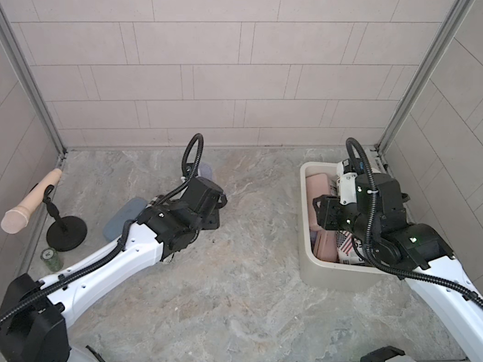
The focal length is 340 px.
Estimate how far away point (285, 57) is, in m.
0.998
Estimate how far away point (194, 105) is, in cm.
112.9
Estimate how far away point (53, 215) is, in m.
0.902
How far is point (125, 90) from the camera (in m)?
1.080
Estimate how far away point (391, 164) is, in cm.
122.6
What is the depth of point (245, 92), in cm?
109.9
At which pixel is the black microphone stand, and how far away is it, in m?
(66, 234), 0.970 m
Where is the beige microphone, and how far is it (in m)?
(15, 219), 0.729 m
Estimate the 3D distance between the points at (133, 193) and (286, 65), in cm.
62.1
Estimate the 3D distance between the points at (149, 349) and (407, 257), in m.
0.602
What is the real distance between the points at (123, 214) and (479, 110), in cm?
98.0
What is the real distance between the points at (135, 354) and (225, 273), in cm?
29.5
